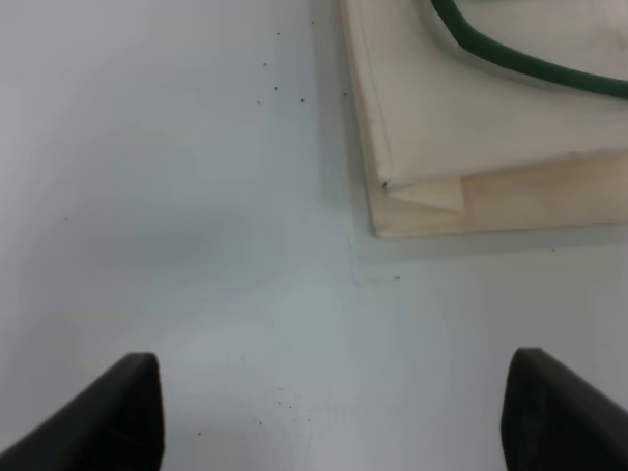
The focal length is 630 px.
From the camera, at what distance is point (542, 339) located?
350 mm

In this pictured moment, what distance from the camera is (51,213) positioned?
0.396m

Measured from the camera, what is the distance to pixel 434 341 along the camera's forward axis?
0.348m

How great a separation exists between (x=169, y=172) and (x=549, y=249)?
24.4cm

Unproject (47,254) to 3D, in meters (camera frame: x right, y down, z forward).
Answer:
(-0.160, 0.011, 0.380)

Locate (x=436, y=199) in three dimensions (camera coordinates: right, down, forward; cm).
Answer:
(7.4, -2.2, 37.7)

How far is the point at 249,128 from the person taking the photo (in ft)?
1.417

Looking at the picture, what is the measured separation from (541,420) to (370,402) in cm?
23.2

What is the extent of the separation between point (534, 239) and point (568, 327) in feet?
0.191

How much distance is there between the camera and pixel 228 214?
15.53 inches

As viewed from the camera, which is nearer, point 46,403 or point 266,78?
point 46,403

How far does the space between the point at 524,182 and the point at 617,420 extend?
1.049 ft

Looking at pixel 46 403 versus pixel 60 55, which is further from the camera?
pixel 60 55

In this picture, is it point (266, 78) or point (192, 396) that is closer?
point (192, 396)

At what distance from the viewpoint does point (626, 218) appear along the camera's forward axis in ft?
1.272

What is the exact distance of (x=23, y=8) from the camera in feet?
1.633

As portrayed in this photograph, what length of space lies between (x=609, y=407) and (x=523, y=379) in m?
0.016

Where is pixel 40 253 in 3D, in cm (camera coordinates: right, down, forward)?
(-16.4, 1.1, 38.0)

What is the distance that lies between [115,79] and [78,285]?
0.547 feet

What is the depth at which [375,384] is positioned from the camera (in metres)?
0.335

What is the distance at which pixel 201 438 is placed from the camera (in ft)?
1.049
